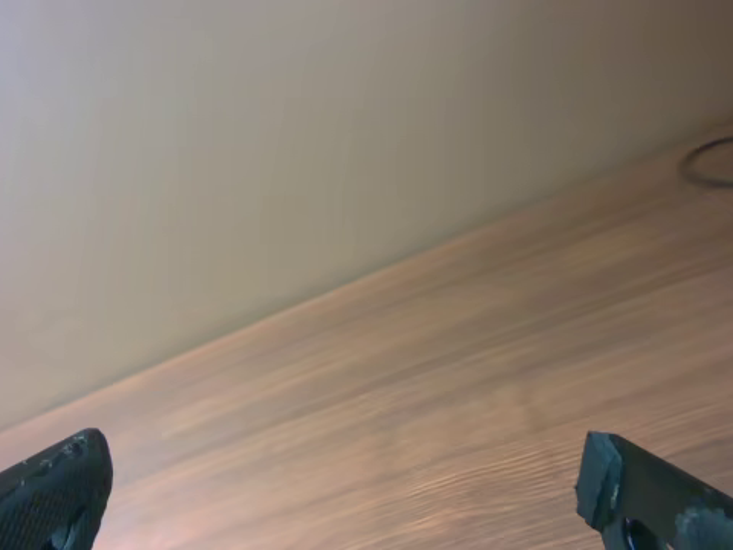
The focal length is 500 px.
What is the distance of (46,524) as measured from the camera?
74mm

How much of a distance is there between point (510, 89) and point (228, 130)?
1.078 ft

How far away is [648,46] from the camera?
0.56m

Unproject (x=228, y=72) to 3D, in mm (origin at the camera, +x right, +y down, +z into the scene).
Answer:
(-154, -225, 544)

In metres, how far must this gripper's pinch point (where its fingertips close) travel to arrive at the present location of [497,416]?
0.27

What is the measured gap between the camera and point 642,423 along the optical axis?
29.2 centimetres

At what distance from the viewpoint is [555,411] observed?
32.6cm

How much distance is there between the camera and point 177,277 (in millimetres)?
640

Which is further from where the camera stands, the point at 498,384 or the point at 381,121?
the point at 381,121

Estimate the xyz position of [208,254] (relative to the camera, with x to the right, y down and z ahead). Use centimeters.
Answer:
(-20.3, -2.6, 63.0)

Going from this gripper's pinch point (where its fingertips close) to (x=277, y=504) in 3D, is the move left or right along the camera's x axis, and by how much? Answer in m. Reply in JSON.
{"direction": "left", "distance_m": 0.062}

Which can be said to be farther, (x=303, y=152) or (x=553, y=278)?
(x=303, y=152)

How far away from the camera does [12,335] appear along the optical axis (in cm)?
65.6

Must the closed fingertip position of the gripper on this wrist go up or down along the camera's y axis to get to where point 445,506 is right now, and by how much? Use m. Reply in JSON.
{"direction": "down", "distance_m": 0.106}

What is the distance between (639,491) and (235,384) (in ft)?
1.64

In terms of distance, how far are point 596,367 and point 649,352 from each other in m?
0.04

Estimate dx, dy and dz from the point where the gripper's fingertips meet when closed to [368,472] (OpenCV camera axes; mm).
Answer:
(5, 105, 253)

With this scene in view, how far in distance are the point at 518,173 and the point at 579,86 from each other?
11.6 cm

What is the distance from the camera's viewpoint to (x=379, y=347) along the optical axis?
48.0cm

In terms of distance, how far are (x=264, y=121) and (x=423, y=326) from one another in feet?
0.98

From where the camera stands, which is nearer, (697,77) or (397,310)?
(397,310)

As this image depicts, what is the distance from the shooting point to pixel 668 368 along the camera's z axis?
317 millimetres

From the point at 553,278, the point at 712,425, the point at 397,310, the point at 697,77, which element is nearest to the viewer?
the point at 712,425

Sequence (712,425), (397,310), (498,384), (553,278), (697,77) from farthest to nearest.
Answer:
(697,77)
(397,310)
(553,278)
(498,384)
(712,425)

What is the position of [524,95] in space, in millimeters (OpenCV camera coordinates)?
(182, -207, 572)

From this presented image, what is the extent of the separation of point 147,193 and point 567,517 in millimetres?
546

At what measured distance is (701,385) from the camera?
29.7 centimetres
